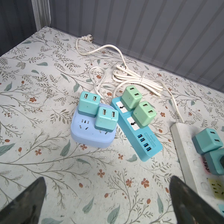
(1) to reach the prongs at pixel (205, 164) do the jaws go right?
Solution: Yep.
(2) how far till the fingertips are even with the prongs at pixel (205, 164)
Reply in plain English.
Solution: The along-axis distance from the fingertips to the prongs at pixel (205, 164) works out to 13.8 cm.
